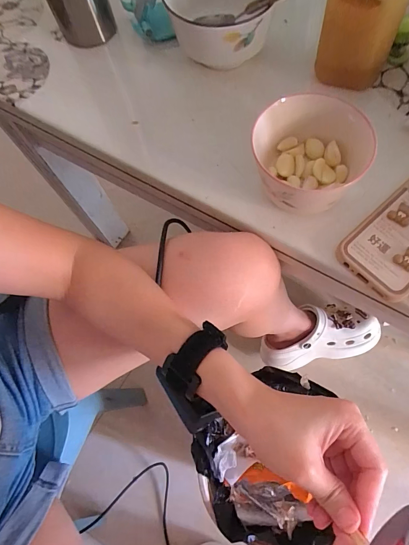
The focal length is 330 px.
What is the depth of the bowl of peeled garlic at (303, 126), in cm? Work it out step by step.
Edge pixels: (251, 148), (377, 148)
True span ≈ 12.4 cm
Span in pixels = 377 − 251 = 126 px
Depth = focal length × true span ÷ span in pixels = 330 × 12.4 ÷ 126 = 32.5 cm
